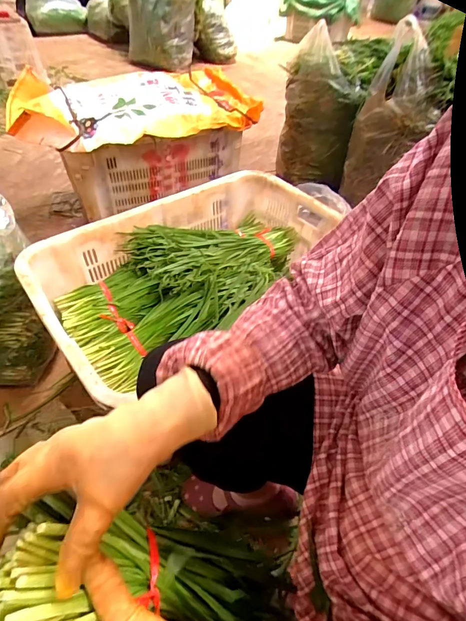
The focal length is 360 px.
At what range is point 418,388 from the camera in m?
0.29

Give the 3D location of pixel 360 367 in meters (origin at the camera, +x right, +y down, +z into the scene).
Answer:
(0.126, 0.057, 0.358)

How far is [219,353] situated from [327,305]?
0.363 feet

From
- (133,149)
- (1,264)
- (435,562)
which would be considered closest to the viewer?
(435,562)

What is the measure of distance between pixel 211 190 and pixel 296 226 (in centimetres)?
24.3

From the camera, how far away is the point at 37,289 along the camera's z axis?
66.8 cm

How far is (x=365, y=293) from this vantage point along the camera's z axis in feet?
1.01

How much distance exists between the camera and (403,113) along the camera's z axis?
1058mm

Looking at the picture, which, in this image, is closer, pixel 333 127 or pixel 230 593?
pixel 230 593

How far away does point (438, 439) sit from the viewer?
20.8 cm

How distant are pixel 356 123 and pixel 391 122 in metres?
0.14

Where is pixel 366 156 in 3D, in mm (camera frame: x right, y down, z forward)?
(435, -501, 1174)

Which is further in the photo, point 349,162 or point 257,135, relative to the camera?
point 257,135

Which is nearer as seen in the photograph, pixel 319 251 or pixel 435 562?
pixel 435 562

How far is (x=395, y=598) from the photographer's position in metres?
0.32

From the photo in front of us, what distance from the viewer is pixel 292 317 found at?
0.37m

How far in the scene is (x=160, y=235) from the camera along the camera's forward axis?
0.87 metres

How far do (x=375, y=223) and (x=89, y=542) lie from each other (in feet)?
1.04

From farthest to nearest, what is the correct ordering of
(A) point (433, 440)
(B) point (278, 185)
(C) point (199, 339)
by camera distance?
(B) point (278, 185) → (C) point (199, 339) → (A) point (433, 440)

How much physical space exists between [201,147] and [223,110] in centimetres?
13.1

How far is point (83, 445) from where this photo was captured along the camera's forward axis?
0.883 feet

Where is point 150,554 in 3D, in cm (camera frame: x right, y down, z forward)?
(-7.4, 21.8, 32.2)

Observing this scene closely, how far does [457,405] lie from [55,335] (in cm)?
57.8
